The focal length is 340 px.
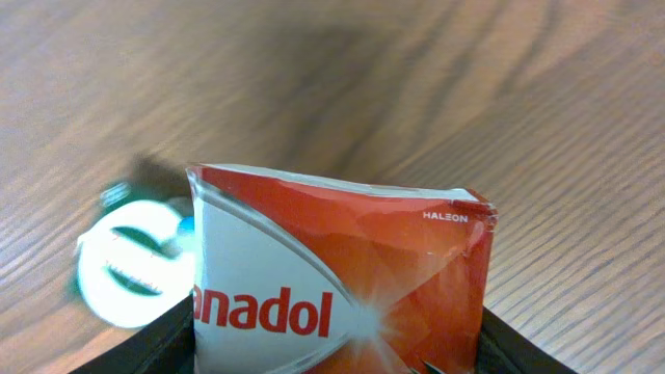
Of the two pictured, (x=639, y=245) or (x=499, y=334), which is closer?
(x=499, y=334)

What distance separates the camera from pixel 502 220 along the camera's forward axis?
0.522 ft

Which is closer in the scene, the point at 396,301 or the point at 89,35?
the point at 396,301

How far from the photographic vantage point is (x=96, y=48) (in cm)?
20.0

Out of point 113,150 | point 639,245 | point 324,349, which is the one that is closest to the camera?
point 324,349

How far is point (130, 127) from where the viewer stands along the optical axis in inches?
7.65

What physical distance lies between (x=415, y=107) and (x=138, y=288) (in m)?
0.160

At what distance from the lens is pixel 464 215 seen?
0.216 feet

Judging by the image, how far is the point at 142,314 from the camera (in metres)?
0.159

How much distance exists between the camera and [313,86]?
0.177m

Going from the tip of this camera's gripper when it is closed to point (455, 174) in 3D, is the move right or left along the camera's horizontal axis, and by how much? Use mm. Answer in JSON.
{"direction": "right", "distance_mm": 61}

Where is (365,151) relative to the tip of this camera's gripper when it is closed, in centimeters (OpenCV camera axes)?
(1.8, -5.2, 7.6)

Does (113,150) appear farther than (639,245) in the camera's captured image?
Yes

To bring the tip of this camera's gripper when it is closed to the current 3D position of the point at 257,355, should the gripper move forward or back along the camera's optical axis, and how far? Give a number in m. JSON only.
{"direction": "back", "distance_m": 0.030}

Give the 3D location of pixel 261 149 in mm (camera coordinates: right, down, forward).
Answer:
(-36, -19, 180)

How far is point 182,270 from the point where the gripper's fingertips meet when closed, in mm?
92

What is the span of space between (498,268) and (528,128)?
6.8 centimetres

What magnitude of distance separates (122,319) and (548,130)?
22.1 cm

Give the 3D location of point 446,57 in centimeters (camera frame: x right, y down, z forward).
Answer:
(5.8, -6.3, 16.6)

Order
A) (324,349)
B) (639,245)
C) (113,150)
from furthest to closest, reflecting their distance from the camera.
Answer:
(113,150) → (639,245) → (324,349)

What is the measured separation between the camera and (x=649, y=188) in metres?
0.149

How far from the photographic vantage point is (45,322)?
0.653 ft

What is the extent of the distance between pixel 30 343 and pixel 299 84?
0.726 feet

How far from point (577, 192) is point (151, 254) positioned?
0.201m

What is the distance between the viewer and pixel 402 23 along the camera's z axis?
170mm

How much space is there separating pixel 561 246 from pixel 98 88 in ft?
0.864

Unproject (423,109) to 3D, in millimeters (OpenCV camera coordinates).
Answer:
(47, -38, 167)
